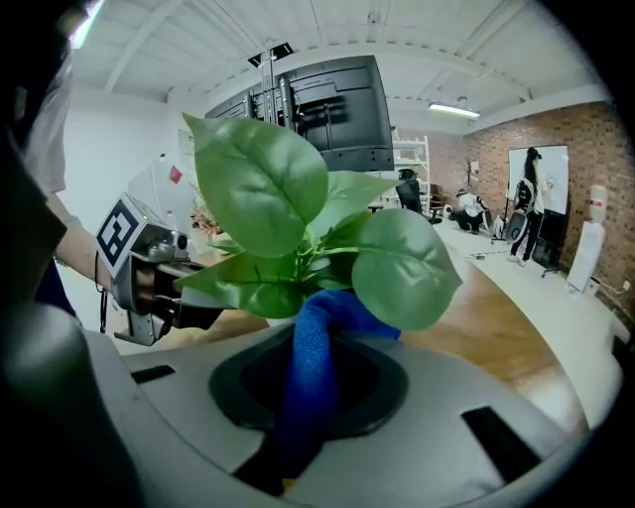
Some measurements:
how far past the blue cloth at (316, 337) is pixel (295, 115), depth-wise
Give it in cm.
about 44.7 cm

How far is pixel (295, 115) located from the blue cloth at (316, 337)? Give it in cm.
about 81.5 cm

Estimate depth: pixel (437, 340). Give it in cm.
about 13.4 cm

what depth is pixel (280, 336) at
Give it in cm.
about 8.4 cm

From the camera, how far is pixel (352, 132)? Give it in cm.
about 58.2 cm

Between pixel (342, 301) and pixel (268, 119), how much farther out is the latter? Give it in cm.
about 47.0 cm

